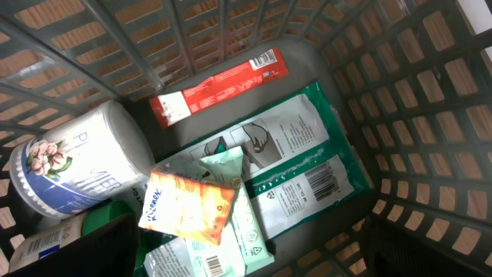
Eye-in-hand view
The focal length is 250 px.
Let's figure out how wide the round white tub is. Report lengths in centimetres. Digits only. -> 7.0
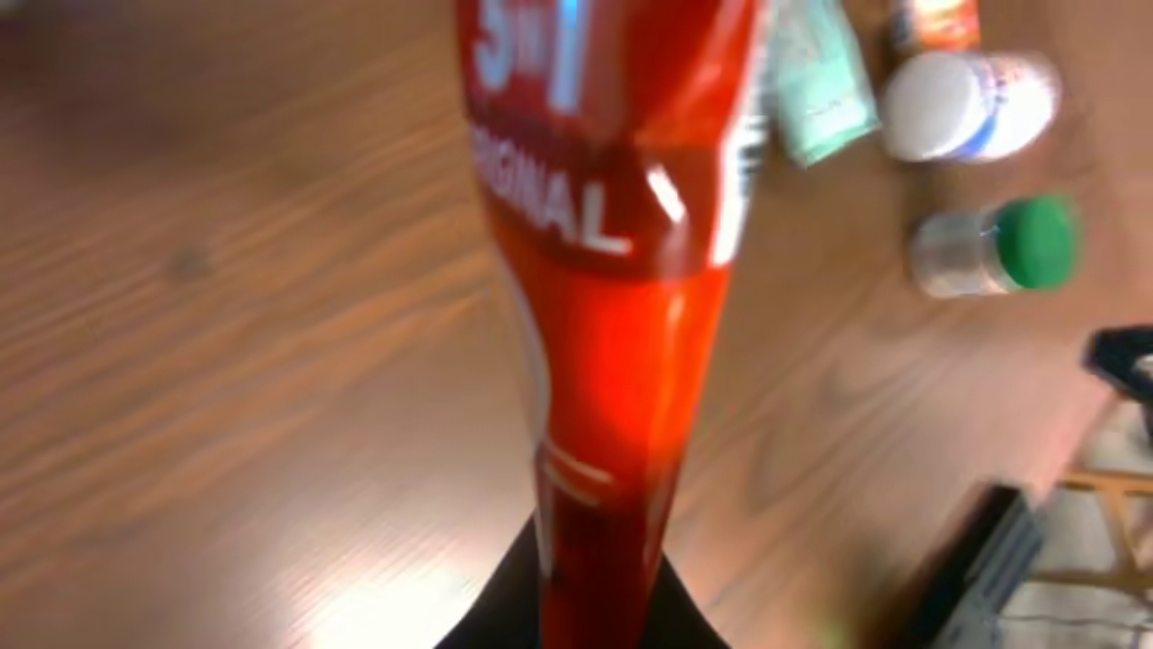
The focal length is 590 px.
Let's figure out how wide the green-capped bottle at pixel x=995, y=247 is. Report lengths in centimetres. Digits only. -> 6.4
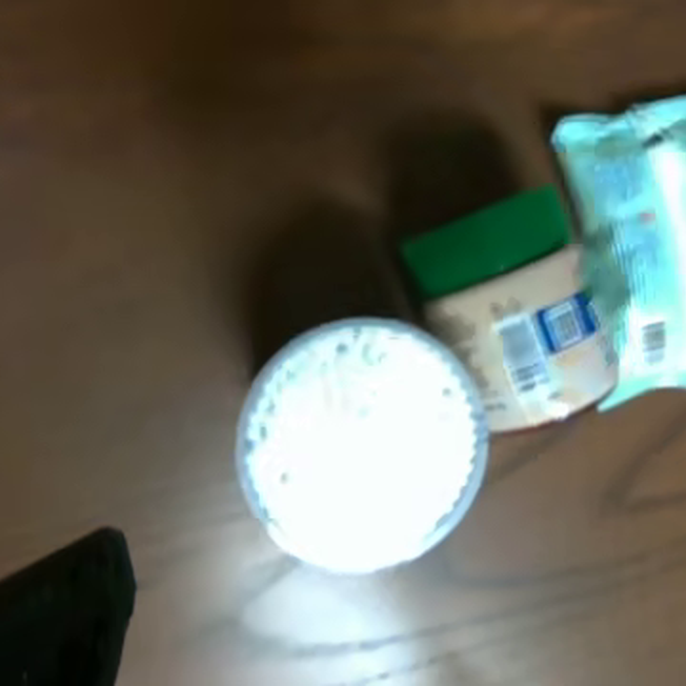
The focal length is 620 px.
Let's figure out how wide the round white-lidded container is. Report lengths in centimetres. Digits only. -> 7.6
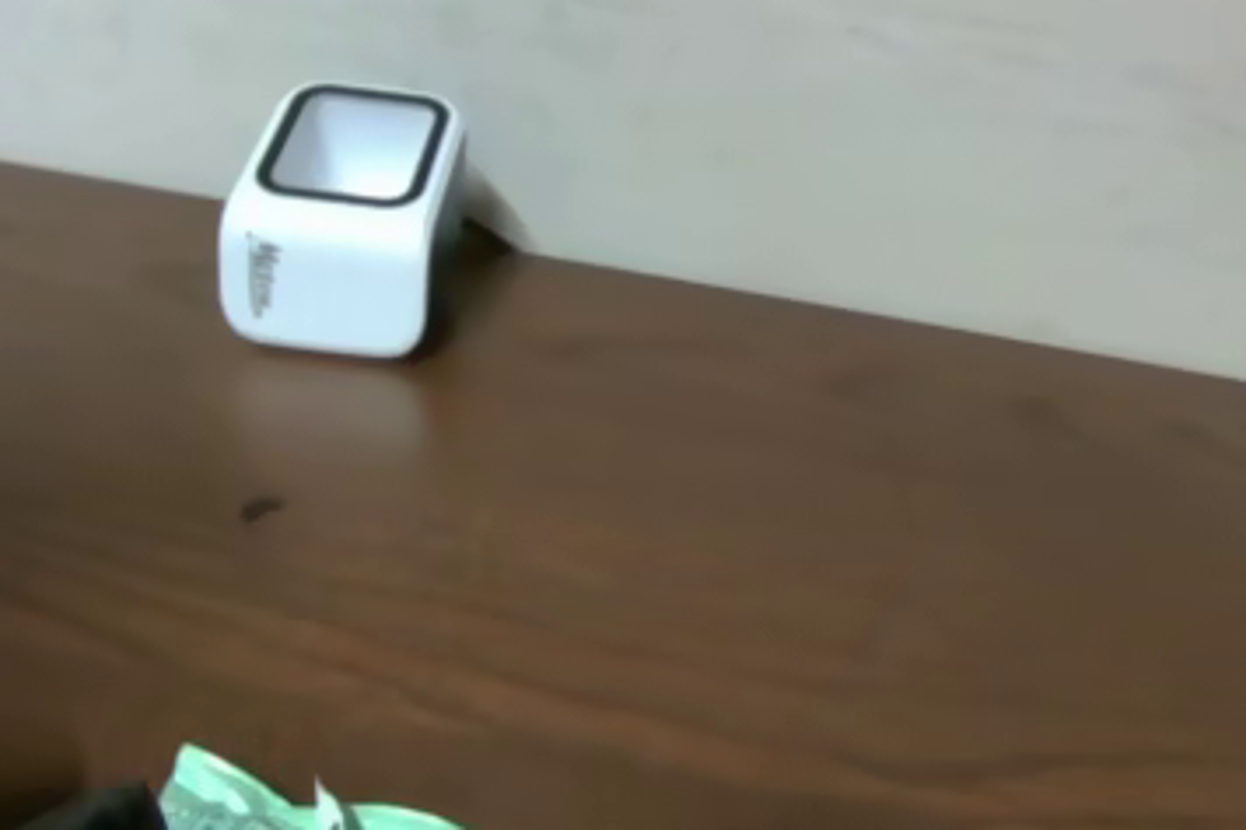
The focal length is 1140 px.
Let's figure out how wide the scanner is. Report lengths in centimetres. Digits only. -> 9.4
